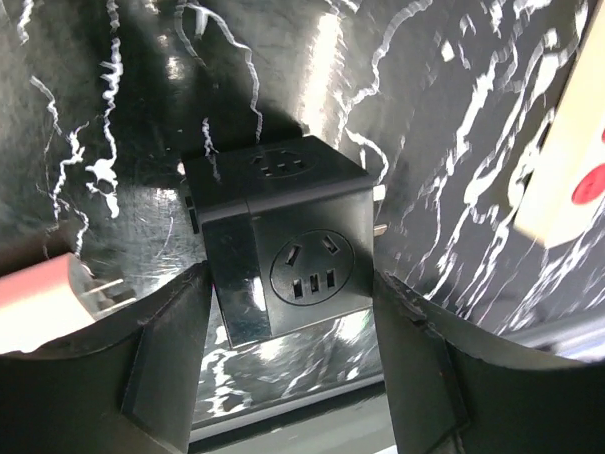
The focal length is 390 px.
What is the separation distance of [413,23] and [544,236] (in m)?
0.188

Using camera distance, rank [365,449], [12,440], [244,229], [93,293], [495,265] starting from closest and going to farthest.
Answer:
[12,440] < [244,229] < [93,293] < [495,265] < [365,449]

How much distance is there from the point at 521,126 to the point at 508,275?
156 mm

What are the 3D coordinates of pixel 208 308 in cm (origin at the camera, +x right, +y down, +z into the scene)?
(-3.4, 3.0, 14.1)

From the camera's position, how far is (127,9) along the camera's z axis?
0.413ft

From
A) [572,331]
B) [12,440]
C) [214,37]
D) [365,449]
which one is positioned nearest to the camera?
[12,440]

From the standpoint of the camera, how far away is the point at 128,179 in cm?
15.7

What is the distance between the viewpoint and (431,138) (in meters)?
0.215

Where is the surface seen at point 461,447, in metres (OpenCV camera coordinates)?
(0.030, 0.041, 0.072)

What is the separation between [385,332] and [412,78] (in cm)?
12.5

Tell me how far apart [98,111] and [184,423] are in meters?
0.110

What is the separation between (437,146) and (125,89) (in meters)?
0.162

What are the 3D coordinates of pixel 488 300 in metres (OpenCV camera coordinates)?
(0.171, 0.068, 0.357)

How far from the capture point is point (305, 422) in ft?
1.103

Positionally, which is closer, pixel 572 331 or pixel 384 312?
pixel 384 312

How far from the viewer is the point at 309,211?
0.124m

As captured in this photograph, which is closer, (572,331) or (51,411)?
(51,411)

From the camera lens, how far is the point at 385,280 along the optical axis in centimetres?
13.3

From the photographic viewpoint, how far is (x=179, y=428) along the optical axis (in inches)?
4.23

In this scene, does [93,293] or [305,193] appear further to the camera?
[93,293]

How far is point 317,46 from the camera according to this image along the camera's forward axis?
160mm

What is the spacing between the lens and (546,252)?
0.353 m

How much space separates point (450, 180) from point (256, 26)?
0.153m
